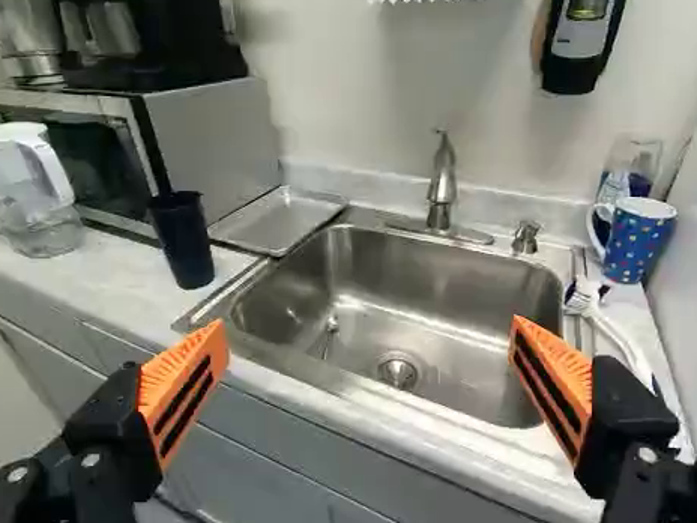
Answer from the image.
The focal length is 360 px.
Query: Note to self: check how much farther the worktop at (117, 284) is from the camera than the blue mug at (631, 244). Use a full sentence.
Result: The depth gap between the blue mug at (631, 244) and the farther worktop at (117, 284) is 12.3 centimetres.
Query: Need the closer of the spot at (573, 72) and the small soap pump at (528, 238) to the camera. Use a full sentence.
Result: In the depth comparison of the spot at (573, 72) and the small soap pump at (528, 238), the closer one is the spot at (573, 72).
Query: Where along the depth axis is the sink at (389, 307), counting from the camera? Use a full sentence.
Result: Measured from the camera, the sink at (389, 307) is 87.9 centimetres away.
Query: What's the 3D distance the white-handled brush at (619, 332) to the spot at (564, 232)? Use a full sentence.
Result: A string stretched from the white-handled brush at (619, 332) to the spot at (564, 232) would measure 31.8 centimetres.
Query: I'm wondering how far the tray at (275, 218) is from the blue mug at (631, 244). Use a full sentence.
Result: The blue mug at (631, 244) and the tray at (275, 218) are 74.2 centimetres apart.
Query: Is the faucet at (442, 184) farther from the camera than the white-handled brush at (619, 332), or is it the other way around? Use a full sentence.
Result: Between the faucet at (442, 184) and the white-handled brush at (619, 332), the more distant from the lens is the faucet.
Query: The spot at (564, 232) or the tray at (275, 218), which one's closer? Use a full sentence.
Result: The nearer to the camera, of the tray at (275, 218) and the spot at (564, 232), is the spot at (564, 232).
